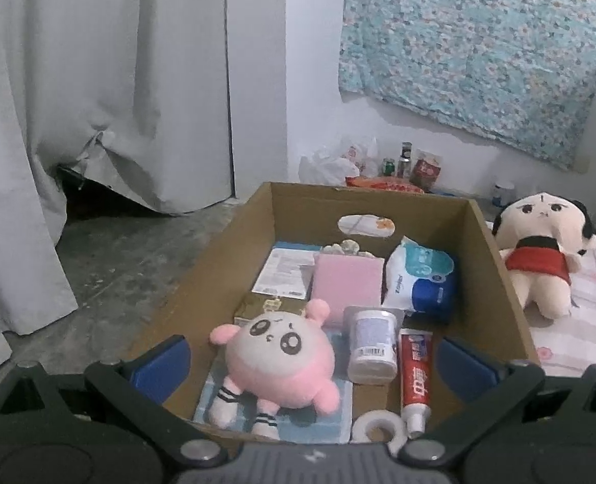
The camera is separated from the surface at x=276, y=272 by 50.3 centimeters.
Relative to the camera, the pink plush @ x=278, y=365 sits at a depth of 30.2 centimeters.
The picture puts the box @ x=499, y=270 at a depth of 33.3 centimeters.
Out of the surface at x=69, y=98 and the surface at x=581, y=186, closest to the camera is the surface at x=69, y=98.
Measured from the camera, the surface at x=481, y=176 sits behind the surface at x=19, y=48 by 90.7 centimeters.
The surface at x=205, y=408 has a depth from the camera of 32.1 centimeters.
